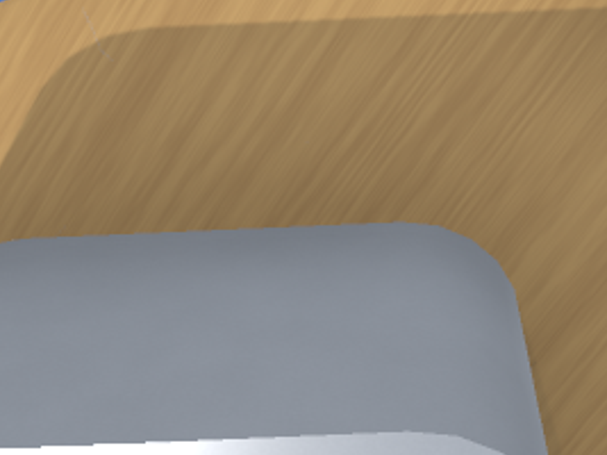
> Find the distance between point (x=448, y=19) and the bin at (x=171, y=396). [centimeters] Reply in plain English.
10.1 centimeters or so.
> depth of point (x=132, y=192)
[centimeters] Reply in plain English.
About 29.3 centimeters.
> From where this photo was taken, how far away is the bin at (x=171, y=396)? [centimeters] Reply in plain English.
Maybe 23.2 centimeters.
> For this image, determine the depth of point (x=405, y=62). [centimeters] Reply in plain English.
Close to 27.6 centimeters.
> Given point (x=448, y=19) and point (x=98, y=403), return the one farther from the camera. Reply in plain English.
Point (x=448, y=19) is the more distant one.
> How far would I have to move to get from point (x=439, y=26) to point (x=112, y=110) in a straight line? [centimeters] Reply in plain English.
I get 7.5 centimeters.
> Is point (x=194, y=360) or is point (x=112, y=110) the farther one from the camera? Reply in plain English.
I'd go with point (x=112, y=110).
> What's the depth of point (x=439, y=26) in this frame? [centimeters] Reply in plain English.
Approximately 27.2 centimeters.
